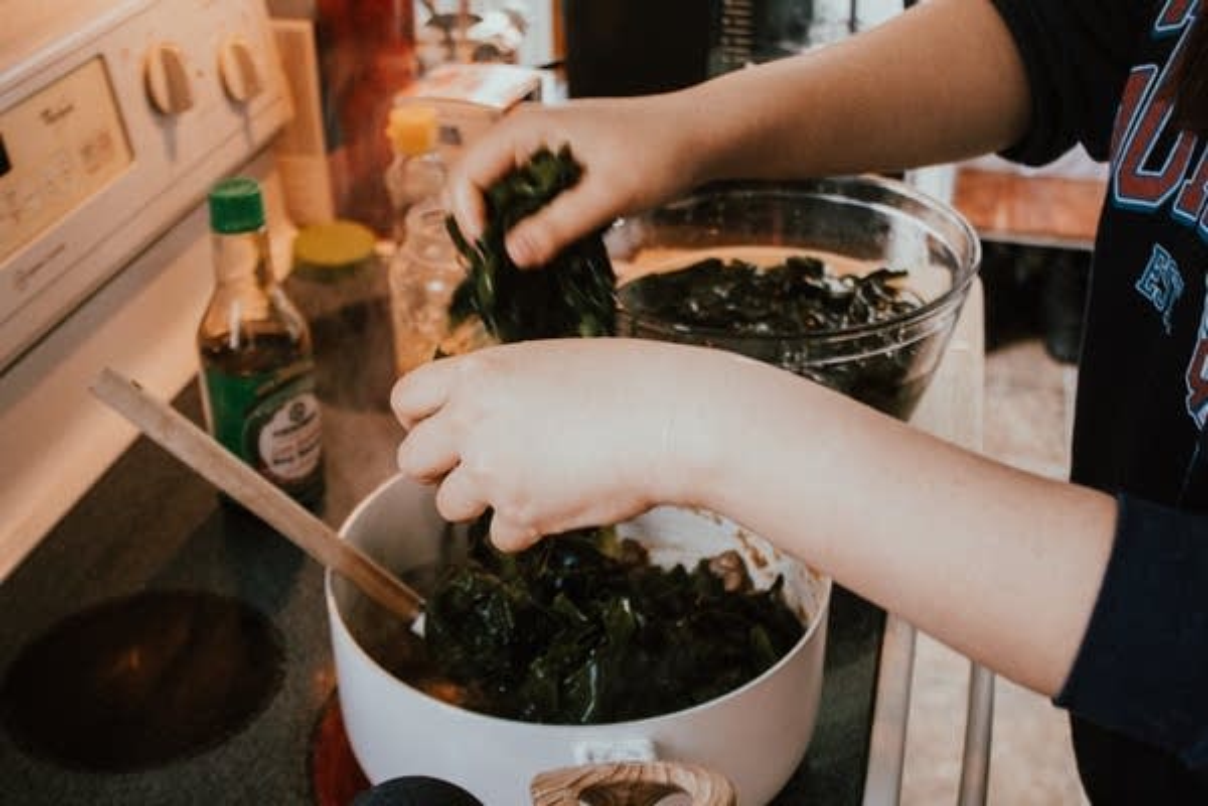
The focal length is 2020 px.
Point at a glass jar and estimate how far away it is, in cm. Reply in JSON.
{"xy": [343, 311], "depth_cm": 133.7}
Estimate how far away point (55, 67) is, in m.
1.11
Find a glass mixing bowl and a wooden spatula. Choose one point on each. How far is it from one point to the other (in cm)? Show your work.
Glass mixing bowl: at (840, 244), depth ≈ 127.1 cm
Wooden spatula: at (256, 494), depth ≈ 98.6 cm
Gap across the image ≈ 34.9 cm
Depth gap = 127.1 − 98.6 = 28.5 cm
Straight-line distance = √(gap across the image² + depth gap²) = √(34.9² + 28.5²) = 45.1 cm
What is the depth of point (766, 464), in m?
0.84
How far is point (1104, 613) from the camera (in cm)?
81.2
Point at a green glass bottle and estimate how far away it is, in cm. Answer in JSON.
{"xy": [258, 351], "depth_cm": 114.6}
